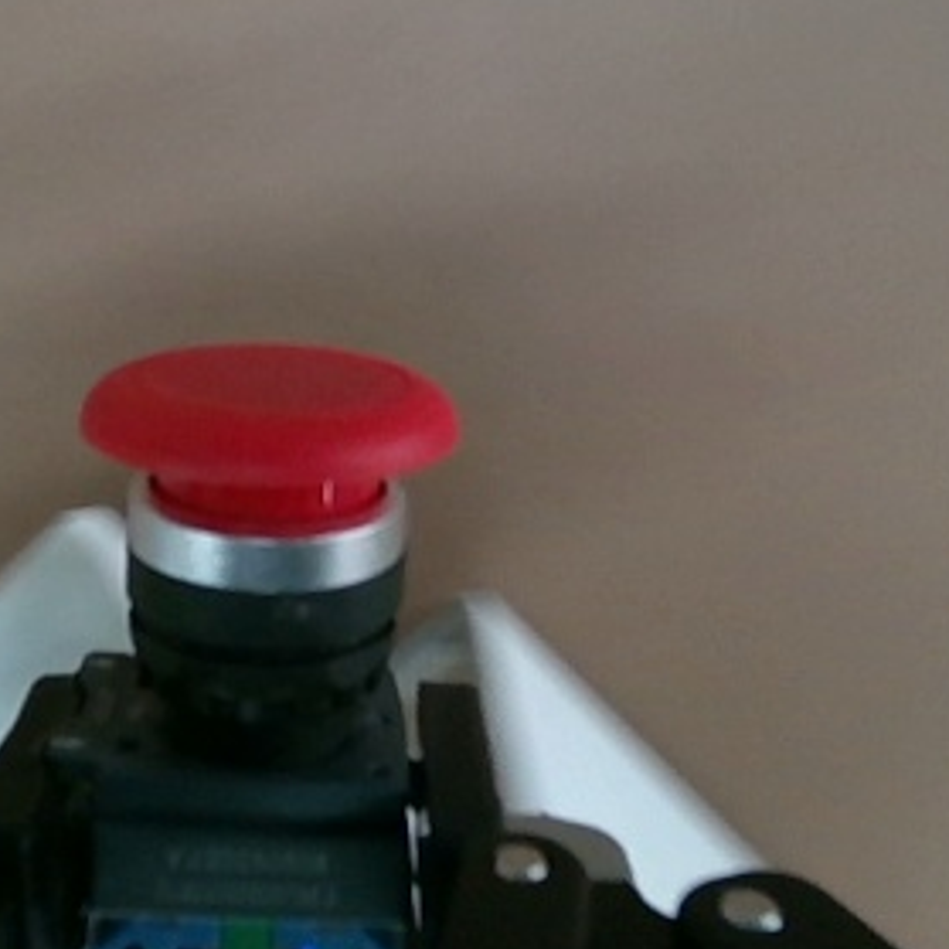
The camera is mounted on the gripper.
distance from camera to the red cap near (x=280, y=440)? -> about 5.3 inches
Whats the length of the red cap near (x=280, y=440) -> about 1.6 inches
